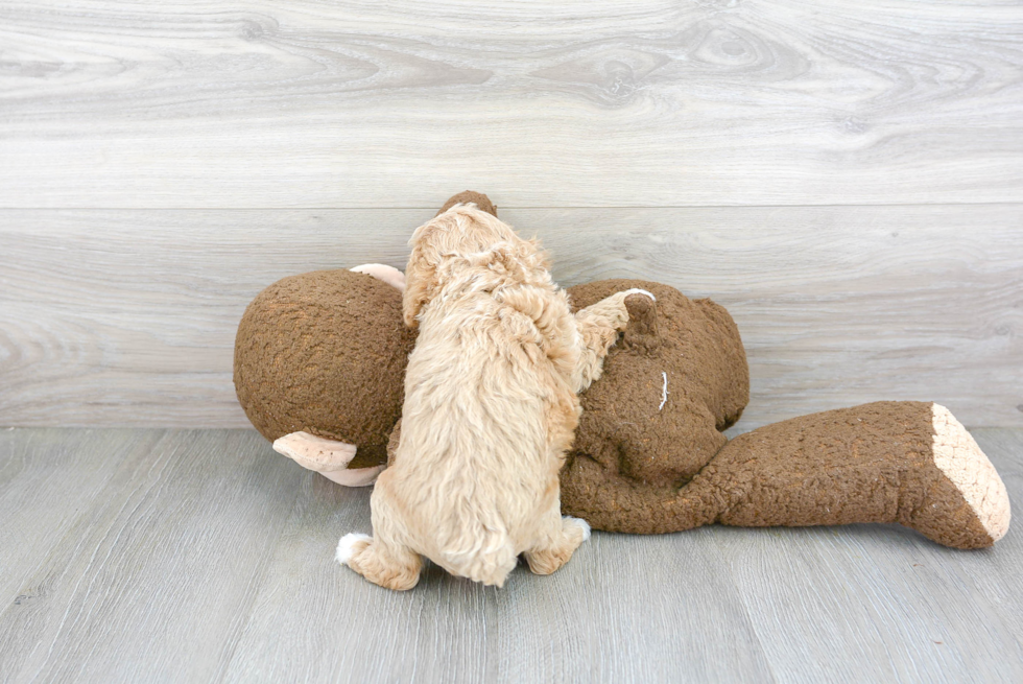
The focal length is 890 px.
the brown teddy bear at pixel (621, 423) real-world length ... 58.0 cm
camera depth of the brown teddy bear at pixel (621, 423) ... 64.6 cm
